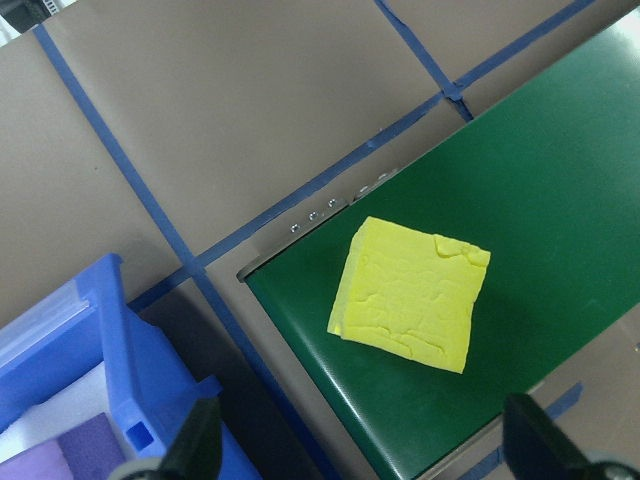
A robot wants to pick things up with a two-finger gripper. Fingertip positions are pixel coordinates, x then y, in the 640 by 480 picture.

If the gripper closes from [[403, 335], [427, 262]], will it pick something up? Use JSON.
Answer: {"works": false, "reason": "too_narrow"}

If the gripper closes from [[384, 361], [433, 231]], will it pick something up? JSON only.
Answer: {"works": true}

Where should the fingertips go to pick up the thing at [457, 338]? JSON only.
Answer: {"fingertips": [[323, 274], [478, 315]]}

